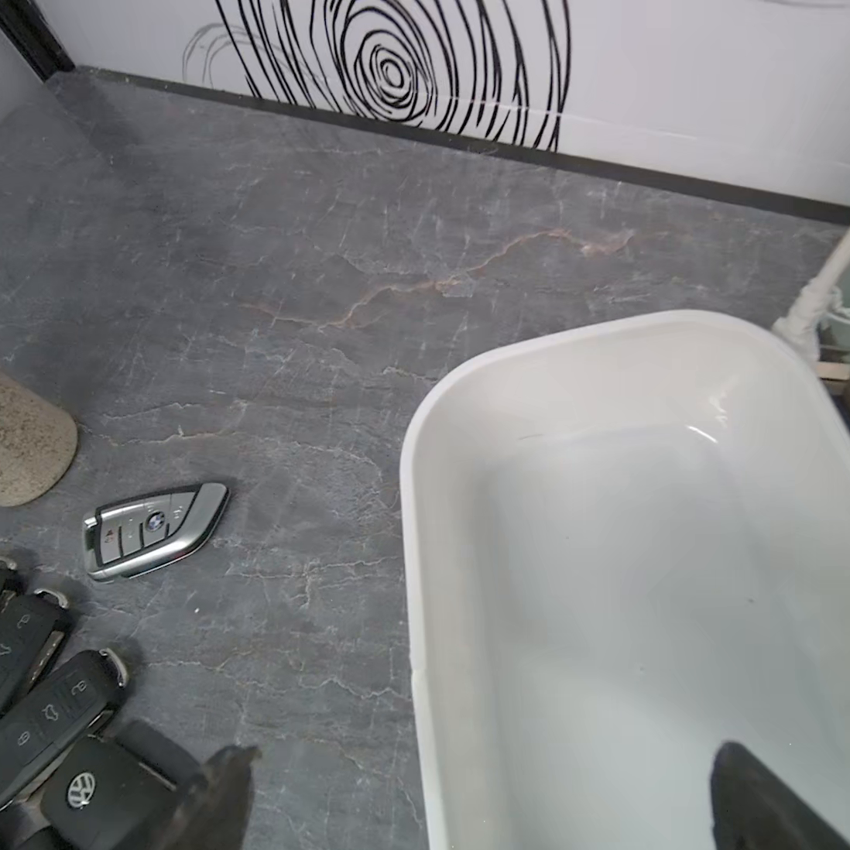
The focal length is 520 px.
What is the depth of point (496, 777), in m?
0.206
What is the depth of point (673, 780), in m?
0.204
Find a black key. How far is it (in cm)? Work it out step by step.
Pixel: (20, 752)
Opposite edges: (21, 699), (66, 748)
Size in pixels = √((66 − 21)² + (748 − 699)²) = 67 px
Real size ≈ 3.1 cm
Depth = focal length × real size / size in pixels = 520 × 3.1 / 67 = 24.1 cm
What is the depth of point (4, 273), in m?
0.404
